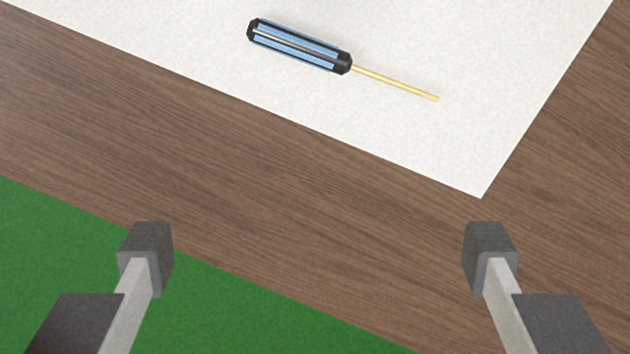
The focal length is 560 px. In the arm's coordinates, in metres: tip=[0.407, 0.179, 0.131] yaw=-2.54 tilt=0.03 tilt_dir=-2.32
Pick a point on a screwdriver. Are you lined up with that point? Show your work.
Screwdriver: at (315, 53)
Spot straight below the gripper: (307, 64)
Offset right in the picture ≈ 0.004 m
Offset up in the picture ≈ 0.007 m
Picture right, in the arm's axes = (cos(yaw), sin(yaw)) = (cos(-2.54), sin(-2.54)) = (-0.824, -0.566)
Picture up, in the arm's axes = (-sin(yaw), cos(yaw)) = (0.566, -0.824)
Move = offset right * picture right + offset up * picture up = 0.004 * (-0.824, -0.566) + 0.007 * (0.566, -0.824) = (0.001, -0.008) m
Target = tip + move = (0.407, 0.179) + (0.001, -0.008) = (0.408, 0.171) m
Length of the move = sqrt(0.001^2 + (-0.008)^2) = 0.008 m
Lined up (within 0.02 m)? 0.008 < 0.02, so yes
